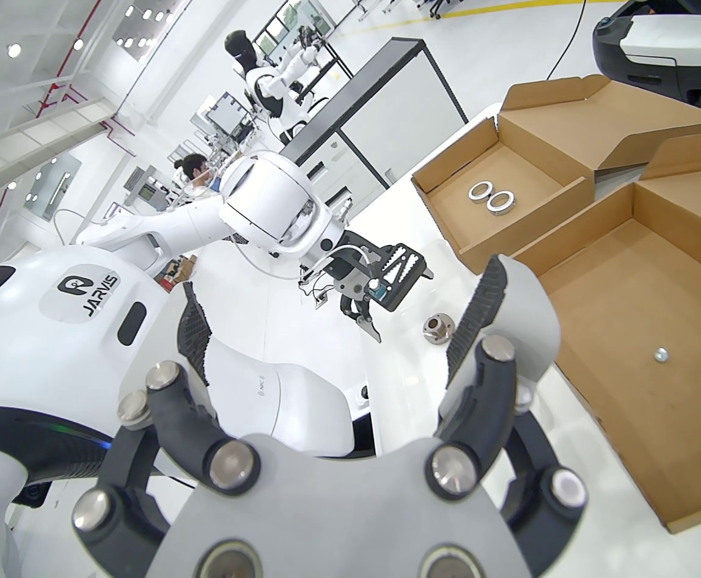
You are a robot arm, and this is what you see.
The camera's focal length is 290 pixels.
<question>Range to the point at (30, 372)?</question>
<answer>11 inches</answer>
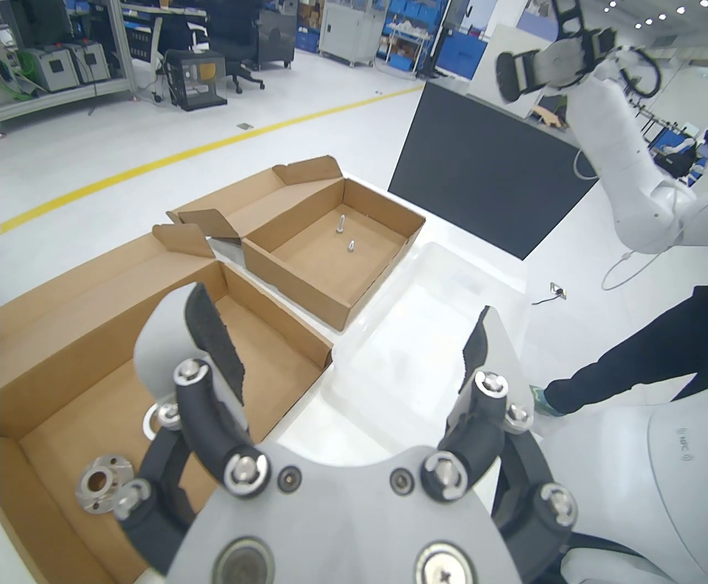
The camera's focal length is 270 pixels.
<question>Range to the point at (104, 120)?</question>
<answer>78 inches</answer>
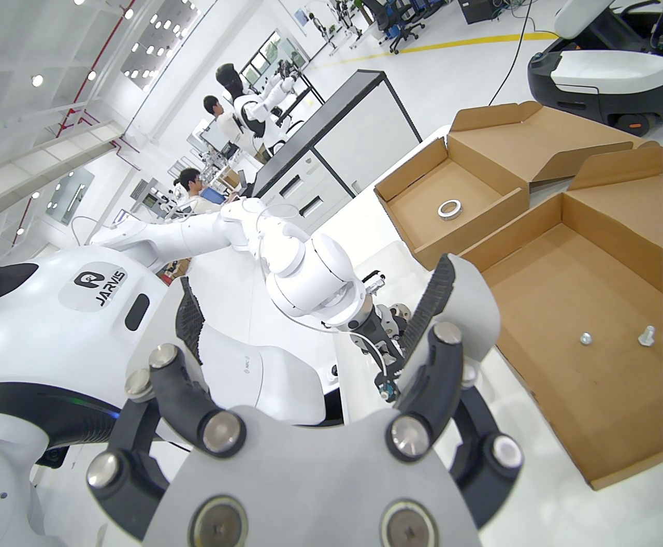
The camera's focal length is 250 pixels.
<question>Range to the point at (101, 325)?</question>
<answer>12 inches</answer>
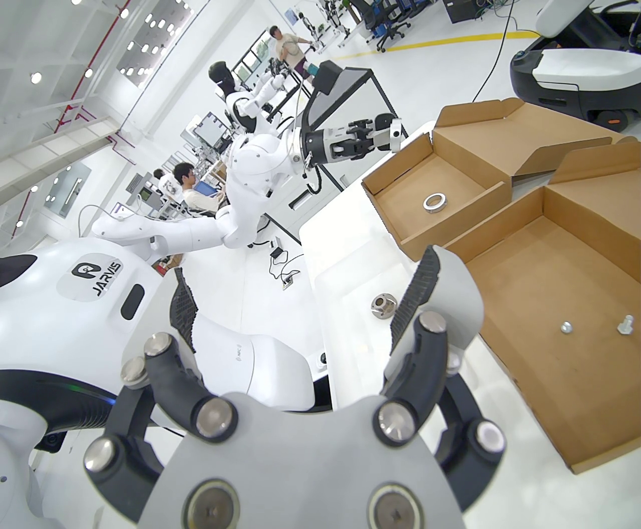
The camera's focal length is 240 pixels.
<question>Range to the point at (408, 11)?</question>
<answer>141 inches</answer>
